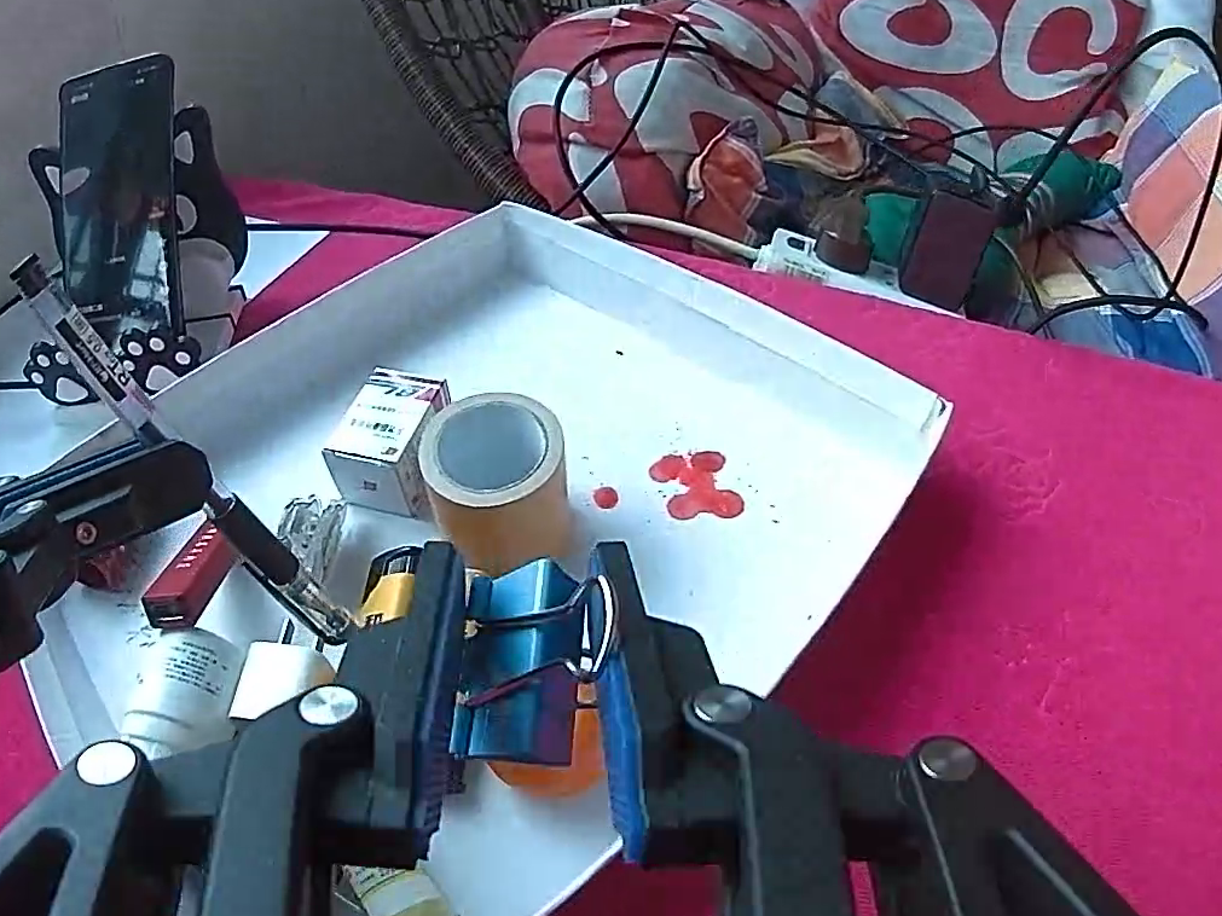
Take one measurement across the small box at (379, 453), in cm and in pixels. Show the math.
Real span ≈ 5.6 cm
Endpoints: (369, 508), (395, 369)
Span in the image = √((395 − 369)² + (508 − 369)²) = 141 px
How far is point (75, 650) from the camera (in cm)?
23.7
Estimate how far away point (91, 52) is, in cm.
45.1
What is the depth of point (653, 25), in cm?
47.7
